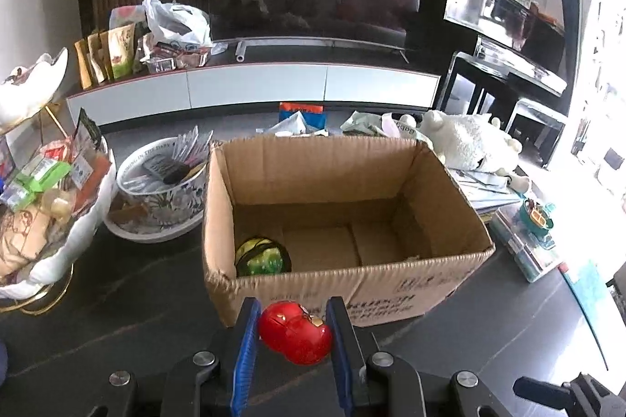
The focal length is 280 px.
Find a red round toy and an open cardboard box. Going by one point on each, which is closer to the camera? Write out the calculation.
Red round toy: at (295, 339), depth ≈ 9.7 cm
Open cardboard box: at (406, 286), depth ≈ 21.1 cm
Depths: 9.7 < 21.1
Answer: red round toy
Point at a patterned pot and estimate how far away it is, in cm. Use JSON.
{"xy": [164, 190], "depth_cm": 33.7}
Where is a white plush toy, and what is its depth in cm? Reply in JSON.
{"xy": [470, 140], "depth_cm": 42.8}
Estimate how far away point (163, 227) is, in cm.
37.8
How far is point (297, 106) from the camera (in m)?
0.422
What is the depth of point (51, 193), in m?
0.241
